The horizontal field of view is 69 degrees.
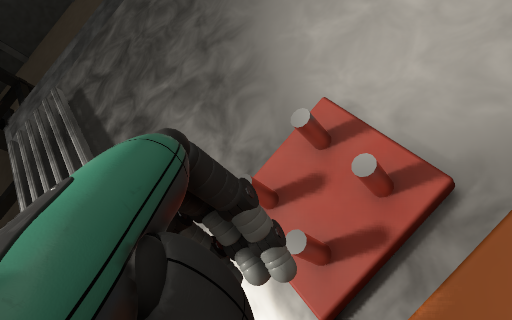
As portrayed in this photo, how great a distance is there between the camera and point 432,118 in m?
0.347

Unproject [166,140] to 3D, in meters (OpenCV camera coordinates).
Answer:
(-0.031, -0.007, 0.131)

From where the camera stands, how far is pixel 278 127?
445 mm

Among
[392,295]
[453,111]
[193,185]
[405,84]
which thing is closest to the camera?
[193,185]

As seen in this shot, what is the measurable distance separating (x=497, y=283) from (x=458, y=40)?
29.5cm

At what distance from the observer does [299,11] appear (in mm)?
506

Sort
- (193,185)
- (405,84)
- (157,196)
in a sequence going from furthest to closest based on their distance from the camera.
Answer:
(405,84) → (193,185) → (157,196)

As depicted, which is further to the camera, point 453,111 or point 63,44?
point 63,44

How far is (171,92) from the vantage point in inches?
23.47

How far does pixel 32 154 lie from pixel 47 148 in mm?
85

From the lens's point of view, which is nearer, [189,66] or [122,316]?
[122,316]

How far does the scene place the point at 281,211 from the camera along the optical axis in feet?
1.223

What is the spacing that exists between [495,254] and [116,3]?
91.4 cm

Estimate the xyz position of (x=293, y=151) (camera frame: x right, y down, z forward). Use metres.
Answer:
(0.039, -0.009, 0.394)

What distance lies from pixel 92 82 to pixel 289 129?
0.512 m

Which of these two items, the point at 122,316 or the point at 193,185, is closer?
the point at 122,316

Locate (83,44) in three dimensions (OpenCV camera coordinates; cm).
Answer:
(-39.9, -26.7, 87.0)

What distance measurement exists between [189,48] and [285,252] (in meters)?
0.510

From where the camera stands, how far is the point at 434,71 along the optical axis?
365mm

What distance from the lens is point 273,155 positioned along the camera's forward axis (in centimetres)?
40.6

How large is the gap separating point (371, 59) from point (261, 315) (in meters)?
0.291

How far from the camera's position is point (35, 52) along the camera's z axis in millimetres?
3456

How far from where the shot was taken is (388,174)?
12.91 inches
